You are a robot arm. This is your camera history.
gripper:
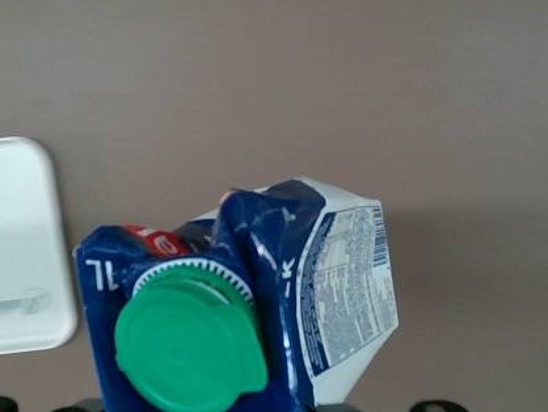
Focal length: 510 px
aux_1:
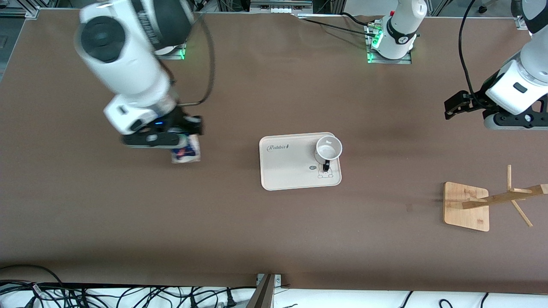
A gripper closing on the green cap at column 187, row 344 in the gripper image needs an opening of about 28 mm.
